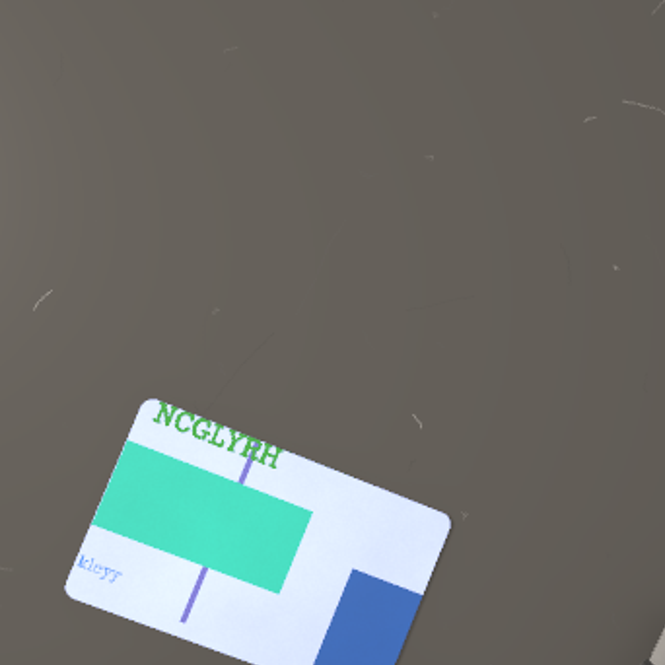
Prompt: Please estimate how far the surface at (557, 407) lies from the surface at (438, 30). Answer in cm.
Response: 10.6 cm.

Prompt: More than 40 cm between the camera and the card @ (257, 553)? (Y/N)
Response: N.

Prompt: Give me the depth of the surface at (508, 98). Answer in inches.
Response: 7.5 in.

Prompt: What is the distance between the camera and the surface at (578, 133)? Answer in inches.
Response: 7.5 in.

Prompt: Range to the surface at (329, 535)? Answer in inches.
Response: 7.3 in.

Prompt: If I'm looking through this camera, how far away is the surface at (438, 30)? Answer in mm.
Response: 192 mm.

